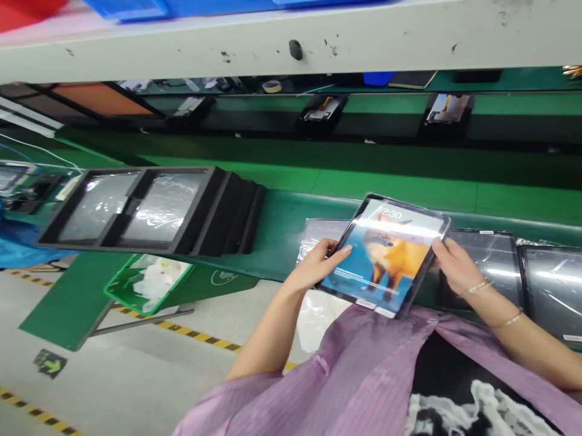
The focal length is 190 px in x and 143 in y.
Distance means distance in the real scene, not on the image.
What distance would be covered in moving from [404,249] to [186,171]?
61.8cm

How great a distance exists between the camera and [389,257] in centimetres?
29.1

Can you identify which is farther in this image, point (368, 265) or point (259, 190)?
point (259, 190)

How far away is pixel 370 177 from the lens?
0.57 metres

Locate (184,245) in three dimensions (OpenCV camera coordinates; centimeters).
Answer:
(-22.5, 8.4, 55.1)

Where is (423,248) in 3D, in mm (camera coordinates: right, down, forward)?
(213, 69, 269)

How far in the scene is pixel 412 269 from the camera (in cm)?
27.2

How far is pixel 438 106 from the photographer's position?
53.6cm

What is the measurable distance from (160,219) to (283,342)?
494mm

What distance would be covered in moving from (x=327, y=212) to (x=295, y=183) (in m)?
0.18

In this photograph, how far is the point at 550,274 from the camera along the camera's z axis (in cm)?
25.3

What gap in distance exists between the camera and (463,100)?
503mm

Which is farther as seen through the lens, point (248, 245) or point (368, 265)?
point (248, 245)

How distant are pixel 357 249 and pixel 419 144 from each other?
0.54 meters

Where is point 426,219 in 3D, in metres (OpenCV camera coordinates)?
(0.224, 0.004, 0.275)

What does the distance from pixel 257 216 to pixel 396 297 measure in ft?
1.72

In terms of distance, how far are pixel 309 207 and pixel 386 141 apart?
0.40 meters

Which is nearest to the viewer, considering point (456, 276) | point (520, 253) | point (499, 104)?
point (456, 276)

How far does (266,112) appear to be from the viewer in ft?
2.93

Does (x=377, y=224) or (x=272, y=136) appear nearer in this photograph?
(x=377, y=224)

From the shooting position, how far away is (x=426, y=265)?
26.4cm

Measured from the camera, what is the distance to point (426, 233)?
27.1 cm

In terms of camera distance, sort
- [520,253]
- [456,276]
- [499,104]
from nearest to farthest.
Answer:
[456,276]
[520,253]
[499,104]
